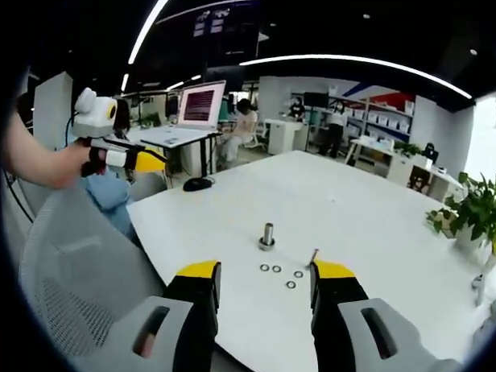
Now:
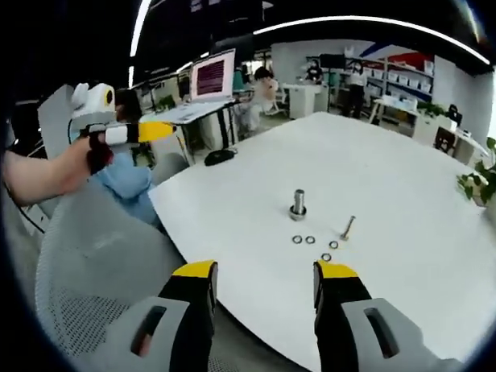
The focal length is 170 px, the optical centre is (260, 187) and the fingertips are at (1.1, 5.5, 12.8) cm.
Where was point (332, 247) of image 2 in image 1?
[297, 276]
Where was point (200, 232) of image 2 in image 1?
[175, 251]
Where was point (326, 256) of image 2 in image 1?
[290, 284]
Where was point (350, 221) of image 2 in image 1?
[314, 254]
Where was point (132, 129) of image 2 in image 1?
[131, 156]
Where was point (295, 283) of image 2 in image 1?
[264, 309]
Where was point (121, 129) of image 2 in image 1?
[122, 154]
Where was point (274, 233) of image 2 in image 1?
[244, 261]
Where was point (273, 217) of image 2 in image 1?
[243, 246]
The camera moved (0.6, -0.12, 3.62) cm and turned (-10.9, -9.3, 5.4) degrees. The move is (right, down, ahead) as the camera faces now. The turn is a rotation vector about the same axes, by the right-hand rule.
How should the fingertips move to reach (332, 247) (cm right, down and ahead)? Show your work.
Match in image 1: (297, 276)
Lens distortion: too large to triangulate
Depth by eye ≈ 28.0 cm
Right of the camera ≈ 13.4 cm
Down from the camera ≈ 11.1 cm
From the fingertips = (right, down, depth) − fingertips = (13.4, 11.1, 28.0) − (1.1, 5.5, 12.8) = (12.3, 5.6, 15.2) cm
Between the fingers? no
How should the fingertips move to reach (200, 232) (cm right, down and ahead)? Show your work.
Match in image 1: (175, 251)
Lens distortion: too large to triangulate
Depth by eye ≈ 34.1 cm
Right of the camera ≈ -12.8 cm
Down from the camera ≈ 9.6 cm
From the fingertips = (right, down, depth) − fingertips = (-12.8, 9.6, 34.1) − (1.1, 5.5, 12.8) = (-13.9, 4.1, 21.3) cm
Between the fingers? no
